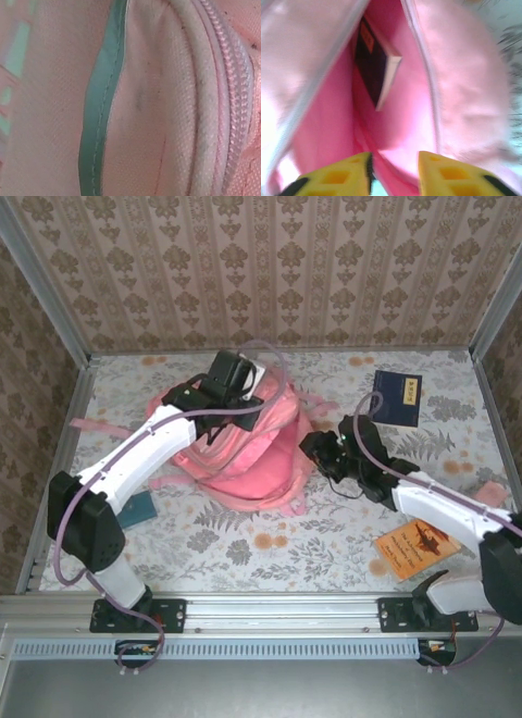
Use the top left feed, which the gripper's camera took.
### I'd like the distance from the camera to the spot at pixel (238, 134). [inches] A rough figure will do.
Depth: 3 in.

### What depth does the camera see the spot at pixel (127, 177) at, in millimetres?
114 mm from the camera.

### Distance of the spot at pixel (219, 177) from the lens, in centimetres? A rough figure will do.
Its depth is about 8 cm.

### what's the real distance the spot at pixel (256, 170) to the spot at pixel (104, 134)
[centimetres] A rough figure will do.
Looks like 5 cm.

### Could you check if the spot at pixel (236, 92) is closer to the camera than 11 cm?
Yes

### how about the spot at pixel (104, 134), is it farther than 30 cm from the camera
No

